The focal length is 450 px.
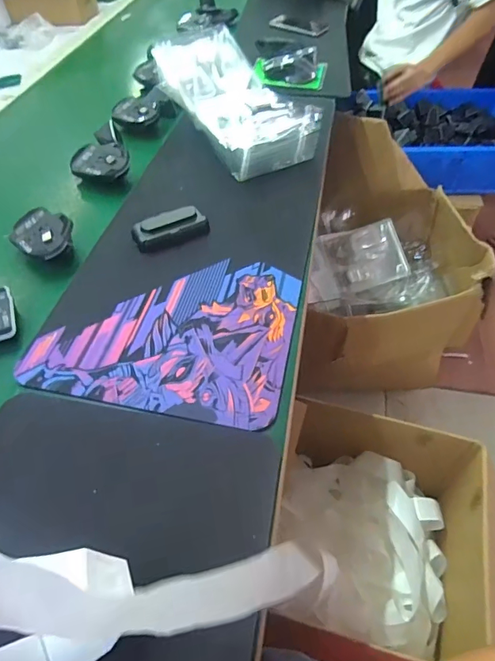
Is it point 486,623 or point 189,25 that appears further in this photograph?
point 189,25

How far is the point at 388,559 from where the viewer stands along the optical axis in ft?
2.602

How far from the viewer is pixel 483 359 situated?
4.329ft

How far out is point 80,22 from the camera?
49.34 inches

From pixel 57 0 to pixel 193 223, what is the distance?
1.051 meters

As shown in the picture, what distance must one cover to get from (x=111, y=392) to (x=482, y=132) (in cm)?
124.4

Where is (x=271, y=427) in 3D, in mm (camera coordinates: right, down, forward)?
(24, 99, 461)

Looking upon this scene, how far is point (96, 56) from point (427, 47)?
977 mm

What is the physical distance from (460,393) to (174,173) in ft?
3.026

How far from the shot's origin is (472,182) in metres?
1.208

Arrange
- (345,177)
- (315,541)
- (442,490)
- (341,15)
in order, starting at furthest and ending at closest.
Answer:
(341,15) → (345,177) → (442,490) → (315,541)

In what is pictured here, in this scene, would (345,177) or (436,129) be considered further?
(436,129)

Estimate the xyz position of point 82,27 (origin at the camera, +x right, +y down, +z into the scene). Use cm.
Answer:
(-45.5, -83.6, 123.7)

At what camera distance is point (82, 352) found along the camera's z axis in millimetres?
519

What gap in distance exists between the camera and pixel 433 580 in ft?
2.492

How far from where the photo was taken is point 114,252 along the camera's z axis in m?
0.609

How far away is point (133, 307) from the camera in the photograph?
0.561 m

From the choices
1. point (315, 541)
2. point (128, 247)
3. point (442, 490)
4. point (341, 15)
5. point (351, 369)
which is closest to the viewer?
point (128, 247)

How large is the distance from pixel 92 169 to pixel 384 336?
2.099 feet

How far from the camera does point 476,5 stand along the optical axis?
3.897 feet

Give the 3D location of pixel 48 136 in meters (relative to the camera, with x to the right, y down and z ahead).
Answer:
(-0.503, -0.489, 1.131)

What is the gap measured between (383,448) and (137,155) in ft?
2.348

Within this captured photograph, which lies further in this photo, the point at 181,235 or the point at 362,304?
the point at 362,304
